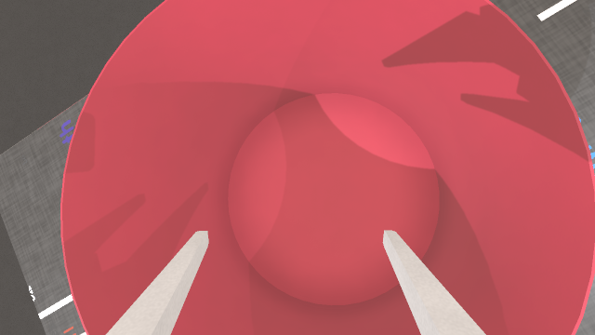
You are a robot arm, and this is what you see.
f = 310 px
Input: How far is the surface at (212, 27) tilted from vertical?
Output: 1°
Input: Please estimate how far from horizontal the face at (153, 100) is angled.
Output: 89°
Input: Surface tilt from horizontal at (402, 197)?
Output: 0°
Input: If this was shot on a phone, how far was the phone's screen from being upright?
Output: 78°
